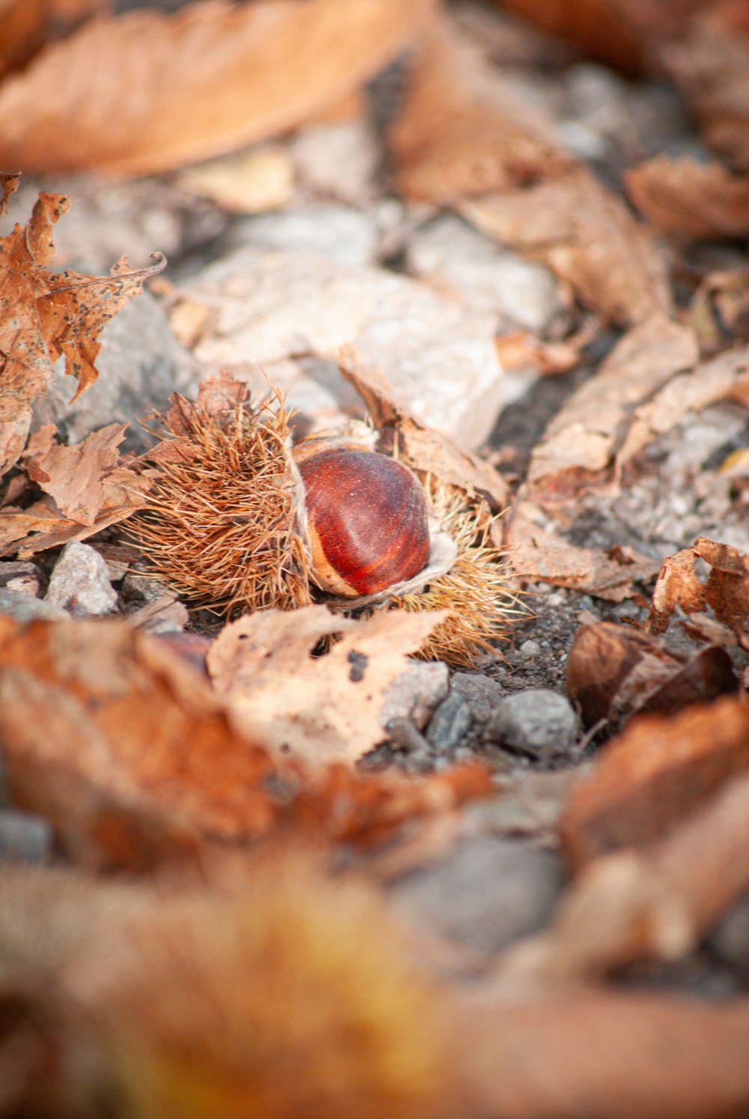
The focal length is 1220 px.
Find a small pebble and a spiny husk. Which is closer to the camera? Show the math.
Small pebble: pixel (534, 724), depth: about 20.6 cm
Spiny husk: pixel (228, 511), depth: about 24.0 cm
Depths: 20.6 < 24.0
Closer to the camera: small pebble
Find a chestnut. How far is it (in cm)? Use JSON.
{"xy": [363, 520], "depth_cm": 23.6}
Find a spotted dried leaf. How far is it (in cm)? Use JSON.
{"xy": [311, 683], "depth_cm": 20.4}
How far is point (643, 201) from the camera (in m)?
0.367
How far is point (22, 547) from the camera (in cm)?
23.8
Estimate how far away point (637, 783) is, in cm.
17.1
